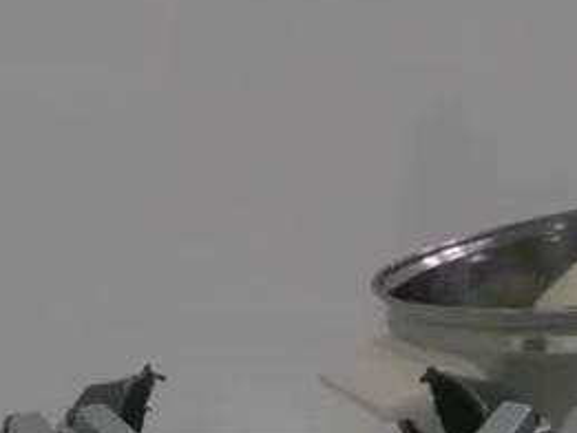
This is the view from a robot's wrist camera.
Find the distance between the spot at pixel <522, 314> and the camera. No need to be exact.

about 27 cm

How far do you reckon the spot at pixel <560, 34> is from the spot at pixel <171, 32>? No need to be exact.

about 39 cm

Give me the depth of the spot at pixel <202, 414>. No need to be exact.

about 68 cm

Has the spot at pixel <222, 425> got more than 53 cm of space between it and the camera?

yes

